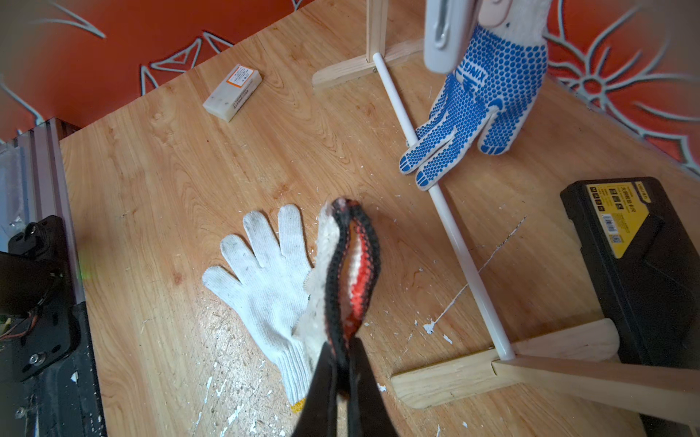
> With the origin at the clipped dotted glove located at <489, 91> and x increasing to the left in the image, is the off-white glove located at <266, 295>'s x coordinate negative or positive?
positive
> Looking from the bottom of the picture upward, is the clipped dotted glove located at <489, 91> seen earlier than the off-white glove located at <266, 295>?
no
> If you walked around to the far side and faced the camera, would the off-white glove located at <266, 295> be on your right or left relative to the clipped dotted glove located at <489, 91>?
right
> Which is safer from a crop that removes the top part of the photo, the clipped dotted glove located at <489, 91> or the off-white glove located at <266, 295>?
the off-white glove
